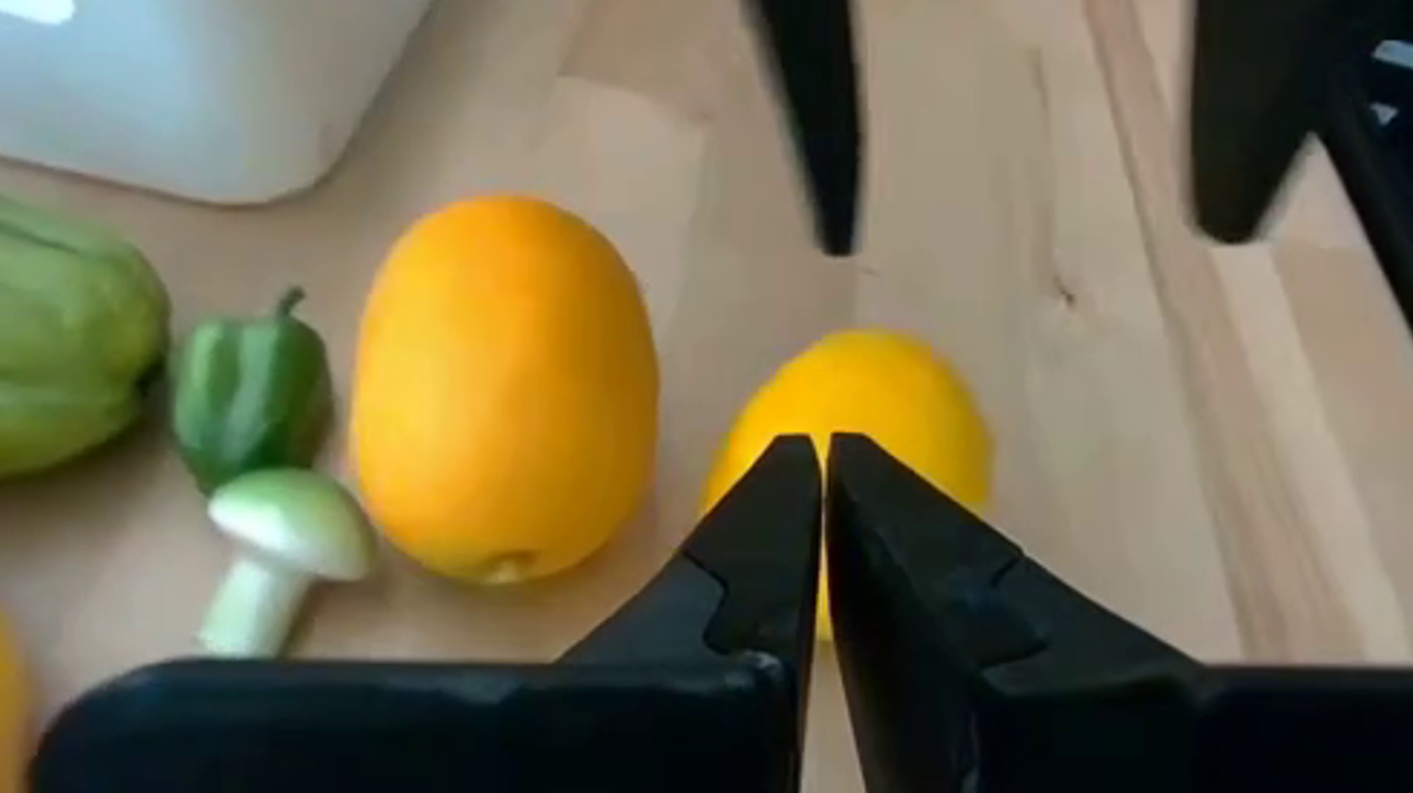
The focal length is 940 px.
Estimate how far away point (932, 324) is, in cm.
25.0
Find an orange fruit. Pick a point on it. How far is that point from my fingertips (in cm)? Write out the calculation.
Where the fingertips would meet: pixel (825, 479), depth ≈ 11.0 cm
Orange fruit: pixel (875, 387), depth ≈ 17.6 cm
Forward = object depth - fingertip depth = 17.6 - 11.0 = 6.6 cm
Right of the fingertips ≈ 1.6 cm
Down from the fingertips ≈ -0.6 cm
Straight-line distance = √(forward² + right² + down²) = √(6.6² + 1.6² + (-0.6)²) = 6.8 cm
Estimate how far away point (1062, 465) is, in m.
0.230
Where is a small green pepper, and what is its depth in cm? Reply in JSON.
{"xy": [252, 379], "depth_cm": 17.4}
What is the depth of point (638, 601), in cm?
6.8
